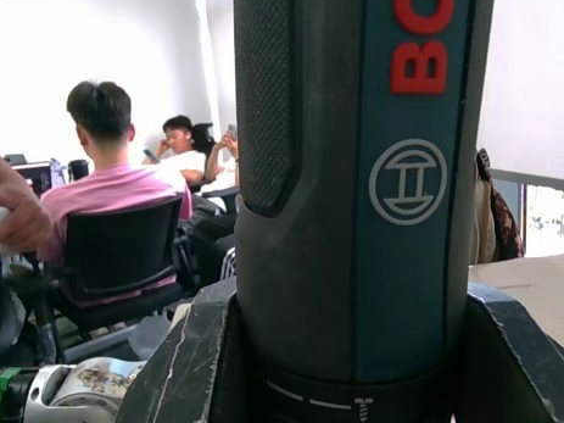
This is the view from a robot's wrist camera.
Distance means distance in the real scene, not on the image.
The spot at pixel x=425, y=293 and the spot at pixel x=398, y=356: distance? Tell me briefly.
About 0.010m.

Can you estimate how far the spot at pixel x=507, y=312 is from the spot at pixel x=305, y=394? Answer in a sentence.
That's roughly 0.034m.

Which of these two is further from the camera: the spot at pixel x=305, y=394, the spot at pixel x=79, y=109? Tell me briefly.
The spot at pixel x=79, y=109, by depth.

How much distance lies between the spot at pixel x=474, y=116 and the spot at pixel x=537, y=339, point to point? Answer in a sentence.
They're about 0.033m apart.

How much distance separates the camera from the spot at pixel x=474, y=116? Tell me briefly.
Looks like 0.063m.

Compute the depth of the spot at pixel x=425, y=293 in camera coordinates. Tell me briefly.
Around 0.066m.

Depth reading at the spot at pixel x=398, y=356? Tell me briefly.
Around 0.068m.

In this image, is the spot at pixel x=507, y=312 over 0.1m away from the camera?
No.

